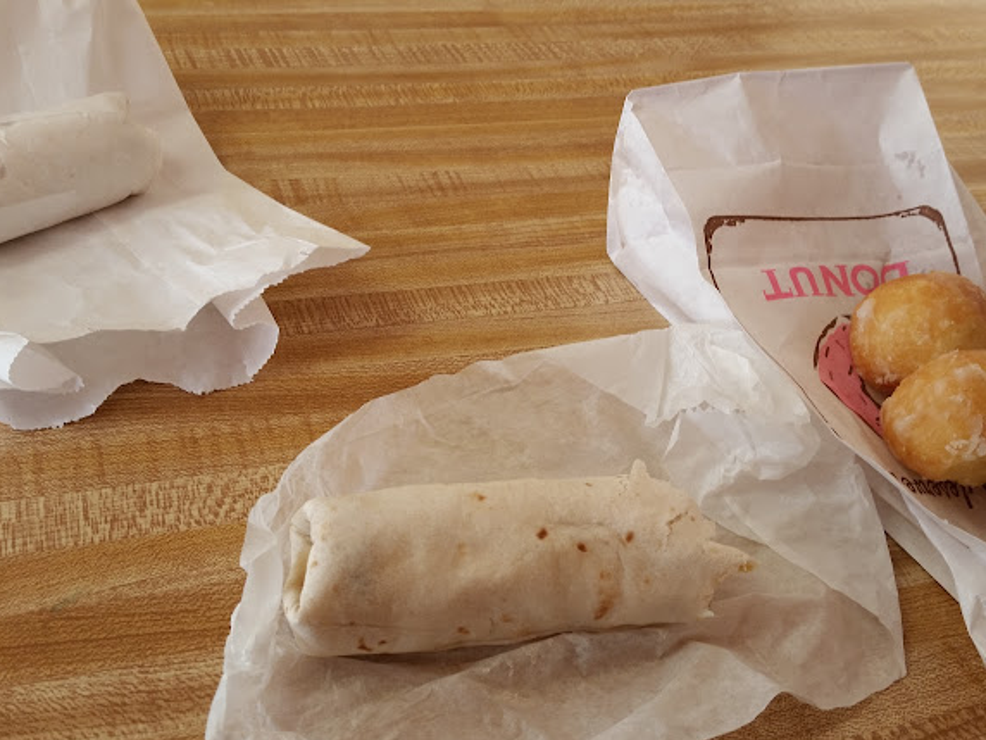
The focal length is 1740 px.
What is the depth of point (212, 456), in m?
0.53
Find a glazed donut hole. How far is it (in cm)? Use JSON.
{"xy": [966, 418], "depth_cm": 52.1}
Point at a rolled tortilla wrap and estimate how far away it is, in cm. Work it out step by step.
Position in the image: (499, 563)
Edge pixels: (285, 583), (747, 556)
Span in pixels = √((747 - 285)² + (583 - 556)²) = 463 px
Actual span ≈ 12.6 cm
Distance = focal length · actual span / span in pixels = 1740 · 12.6 / 463 = 47.4 cm
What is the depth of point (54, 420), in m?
0.53
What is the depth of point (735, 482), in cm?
53.6
